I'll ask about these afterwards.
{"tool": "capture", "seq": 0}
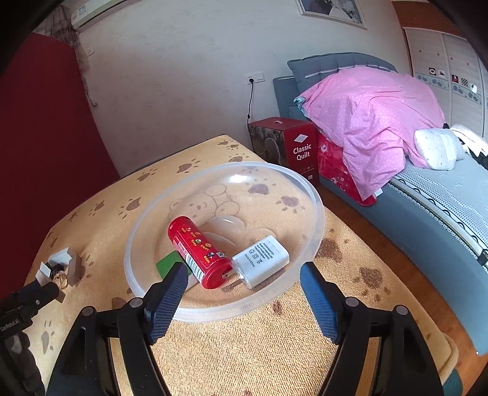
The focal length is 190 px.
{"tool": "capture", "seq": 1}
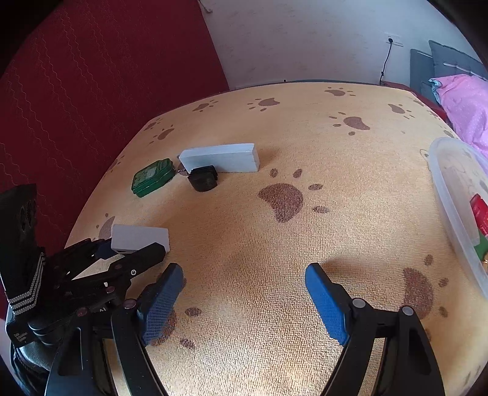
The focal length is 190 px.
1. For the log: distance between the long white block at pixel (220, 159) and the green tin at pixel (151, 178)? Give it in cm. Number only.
10.0
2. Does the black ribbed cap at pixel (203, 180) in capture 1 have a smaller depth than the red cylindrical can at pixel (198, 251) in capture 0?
No.
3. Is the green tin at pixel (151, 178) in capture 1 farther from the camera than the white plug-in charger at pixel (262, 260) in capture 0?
Yes.
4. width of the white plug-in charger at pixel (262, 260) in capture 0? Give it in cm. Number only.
3.2
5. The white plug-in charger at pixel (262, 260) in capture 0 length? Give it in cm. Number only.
4.5
